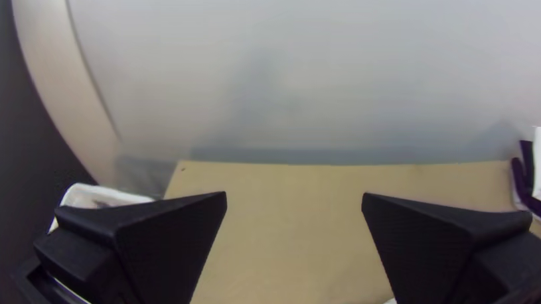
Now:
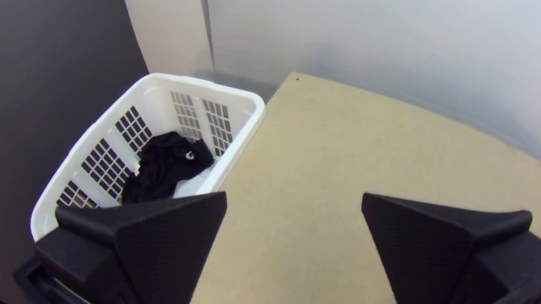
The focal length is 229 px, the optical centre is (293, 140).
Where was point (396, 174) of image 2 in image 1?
[280, 251]
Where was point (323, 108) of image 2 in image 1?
hidden
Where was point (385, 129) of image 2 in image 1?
[266, 204]
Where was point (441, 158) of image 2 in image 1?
[329, 218]
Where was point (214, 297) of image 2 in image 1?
out of view
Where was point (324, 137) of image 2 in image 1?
hidden
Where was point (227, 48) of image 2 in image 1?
[131, 137]
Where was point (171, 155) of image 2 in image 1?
hidden
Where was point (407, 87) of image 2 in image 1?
[297, 137]
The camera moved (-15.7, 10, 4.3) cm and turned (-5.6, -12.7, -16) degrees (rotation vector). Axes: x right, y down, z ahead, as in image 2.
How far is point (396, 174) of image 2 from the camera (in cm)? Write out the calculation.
Same point in image 1: (280, 251)
Lens distortion: too large to triangulate
Estimated depth ≈ 34.6 cm
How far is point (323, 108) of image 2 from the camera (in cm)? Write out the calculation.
Same point in image 1: hidden, so can't triangulate
Estimated depth ≈ 44.7 cm
